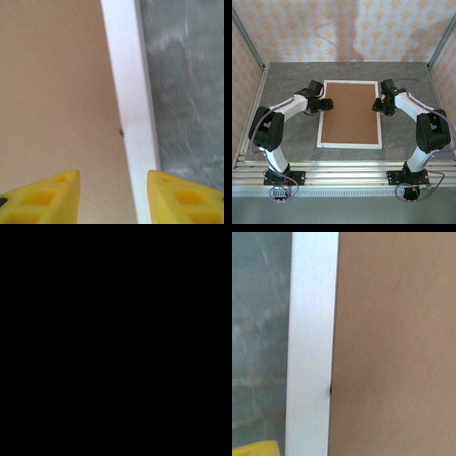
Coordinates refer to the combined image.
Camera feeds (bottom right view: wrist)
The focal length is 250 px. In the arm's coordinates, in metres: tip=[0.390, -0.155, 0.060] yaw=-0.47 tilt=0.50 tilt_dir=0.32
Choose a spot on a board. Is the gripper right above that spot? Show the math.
Board: at (446, 337)
Going straight down, the gripper lands at: (346, 422)
Error right in the image ≈ 0.058 m
Error up in the image ≈ 0.043 m
Image right, in the arm's axes = (cos(yaw), sin(yaw)) = (cos(-0.47), sin(-0.47)) = (0.892, -0.453)
Image up, in the arm's axes = (-sin(yaw), cos(yaw)) = (0.453, 0.892)
Move = error right × image right + error up × image up = 0.058 × (0.892, -0.453) + 0.043 × (0.453, 0.892) = (0.071, 0.012) m
Target = tip + move = (0.390, -0.155) + (0.071, 0.012) = (0.461, -0.143) m
Distance to move = √(0.071² + 0.012²) = 0.072 m
Lined up (within 0.02 m)? 0.072 ≥ 0.02, so no
